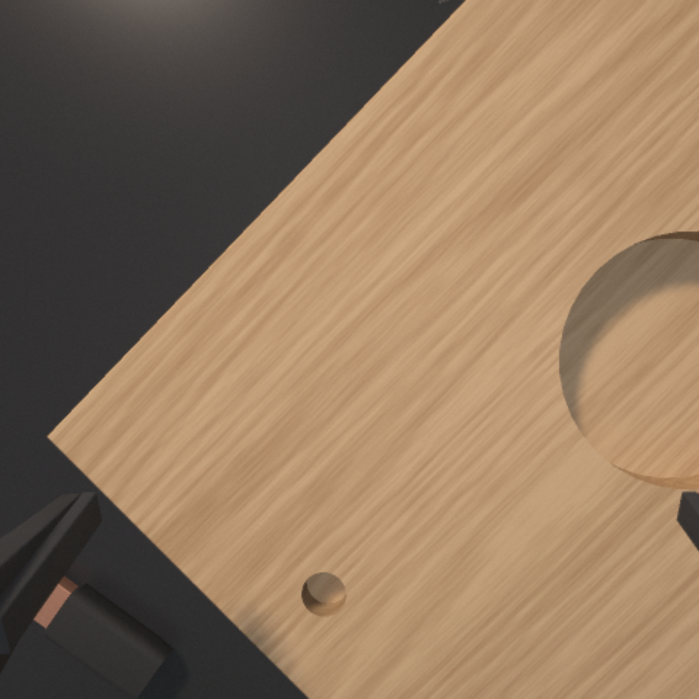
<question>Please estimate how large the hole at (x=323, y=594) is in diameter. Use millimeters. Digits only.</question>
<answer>10</answer>
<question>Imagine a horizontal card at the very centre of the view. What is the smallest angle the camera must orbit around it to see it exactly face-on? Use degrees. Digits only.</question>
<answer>6</answer>
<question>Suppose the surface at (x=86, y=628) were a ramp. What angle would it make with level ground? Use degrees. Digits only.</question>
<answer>0</answer>
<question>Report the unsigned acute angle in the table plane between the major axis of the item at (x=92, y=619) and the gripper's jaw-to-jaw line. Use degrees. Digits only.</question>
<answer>35</answer>
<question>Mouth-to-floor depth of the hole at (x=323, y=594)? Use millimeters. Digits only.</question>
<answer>7</answer>
